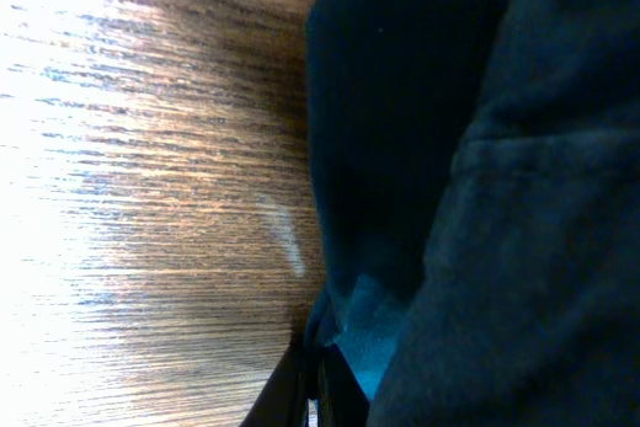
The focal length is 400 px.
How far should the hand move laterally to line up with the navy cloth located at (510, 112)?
right: 0.033 metres
